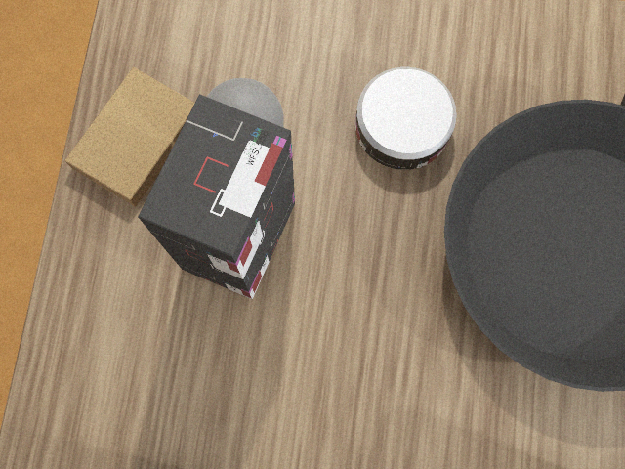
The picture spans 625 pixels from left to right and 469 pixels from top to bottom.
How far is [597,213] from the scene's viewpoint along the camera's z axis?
24.92 inches

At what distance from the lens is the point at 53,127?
5.313 ft

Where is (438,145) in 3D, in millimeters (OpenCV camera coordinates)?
(106, -75, 616)

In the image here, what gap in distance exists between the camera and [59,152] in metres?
1.605

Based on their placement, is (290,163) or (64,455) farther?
(64,455)

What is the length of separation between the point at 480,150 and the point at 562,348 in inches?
6.93

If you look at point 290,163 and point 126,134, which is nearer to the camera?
point 290,163

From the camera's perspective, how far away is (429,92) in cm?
62.6

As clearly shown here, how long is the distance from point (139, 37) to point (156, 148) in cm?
12.1

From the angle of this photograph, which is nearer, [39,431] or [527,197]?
[39,431]

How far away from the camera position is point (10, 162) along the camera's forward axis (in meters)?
1.599

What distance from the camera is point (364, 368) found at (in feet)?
1.979

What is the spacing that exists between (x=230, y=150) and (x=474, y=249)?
25.4 cm

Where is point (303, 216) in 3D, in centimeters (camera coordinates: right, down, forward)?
(-0.8, -1.6, 63.5)

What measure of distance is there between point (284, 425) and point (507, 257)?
23.4cm

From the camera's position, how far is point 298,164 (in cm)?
64.6

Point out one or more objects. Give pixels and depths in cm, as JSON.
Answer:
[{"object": "can", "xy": [404, 118], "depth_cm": 62.0}]

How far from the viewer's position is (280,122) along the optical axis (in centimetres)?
60.7
